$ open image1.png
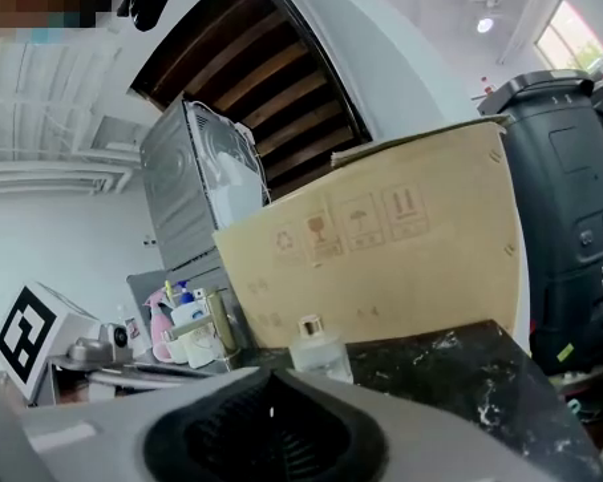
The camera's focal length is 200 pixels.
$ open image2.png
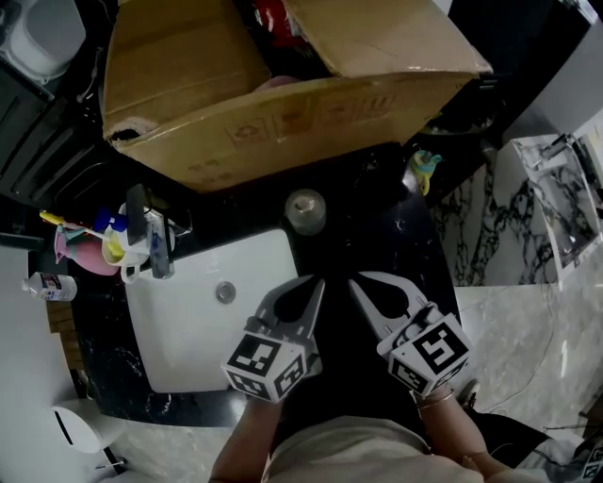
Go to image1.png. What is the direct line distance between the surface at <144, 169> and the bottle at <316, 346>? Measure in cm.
Approx. 130.1 cm.
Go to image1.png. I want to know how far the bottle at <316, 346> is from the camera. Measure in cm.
Approx. 19.6 cm.
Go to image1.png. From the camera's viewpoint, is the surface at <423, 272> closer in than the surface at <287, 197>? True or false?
True.
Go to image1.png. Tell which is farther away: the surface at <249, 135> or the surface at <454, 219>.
The surface at <249, 135>.
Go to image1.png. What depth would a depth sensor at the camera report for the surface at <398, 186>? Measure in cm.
Approx. 25.1 cm.
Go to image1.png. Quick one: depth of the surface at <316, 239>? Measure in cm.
Approx. 30.4 cm.
